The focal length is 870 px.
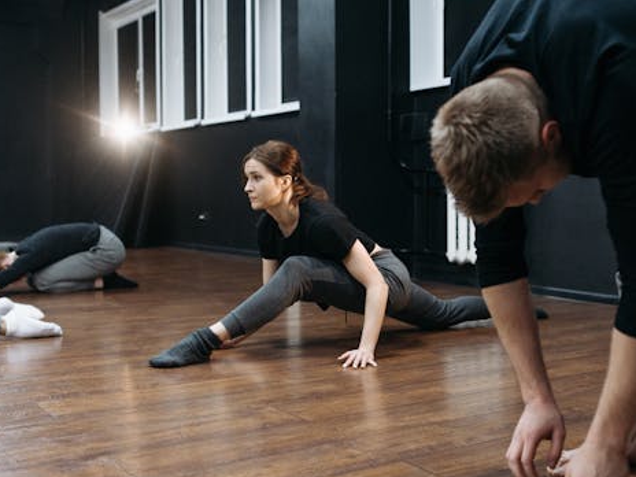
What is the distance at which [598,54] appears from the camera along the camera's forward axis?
1074 mm

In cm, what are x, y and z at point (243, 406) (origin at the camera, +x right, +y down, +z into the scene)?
(-19, 43, 222)

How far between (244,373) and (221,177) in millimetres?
5208

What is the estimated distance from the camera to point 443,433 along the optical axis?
195cm

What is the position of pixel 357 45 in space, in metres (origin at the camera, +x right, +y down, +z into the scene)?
(0.24, -1.21, 5.48)

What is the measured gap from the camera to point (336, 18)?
5.37 meters

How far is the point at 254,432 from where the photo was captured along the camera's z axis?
1.97 m

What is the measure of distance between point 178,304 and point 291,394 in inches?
81.0

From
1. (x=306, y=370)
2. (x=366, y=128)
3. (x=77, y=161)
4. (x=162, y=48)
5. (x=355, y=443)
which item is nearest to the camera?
(x=355, y=443)

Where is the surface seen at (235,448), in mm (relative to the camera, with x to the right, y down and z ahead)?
(-177, 448, 1841)

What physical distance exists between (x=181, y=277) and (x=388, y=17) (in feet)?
7.04

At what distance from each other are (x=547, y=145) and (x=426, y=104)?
439 cm

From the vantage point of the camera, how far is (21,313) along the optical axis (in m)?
3.33

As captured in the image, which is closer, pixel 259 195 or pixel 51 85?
pixel 259 195

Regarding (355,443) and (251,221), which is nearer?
(355,443)

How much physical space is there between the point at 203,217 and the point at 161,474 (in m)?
6.40

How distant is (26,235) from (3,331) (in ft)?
24.1

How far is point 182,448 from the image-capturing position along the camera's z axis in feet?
6.06

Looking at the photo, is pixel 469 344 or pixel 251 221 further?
pixel 251 221

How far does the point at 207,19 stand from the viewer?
7.83 meters

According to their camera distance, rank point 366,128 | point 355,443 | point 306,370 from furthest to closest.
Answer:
1. point 366,128
2. point 306,370
3. point 355,443

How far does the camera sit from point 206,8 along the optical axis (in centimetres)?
781

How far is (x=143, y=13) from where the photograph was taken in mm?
9165
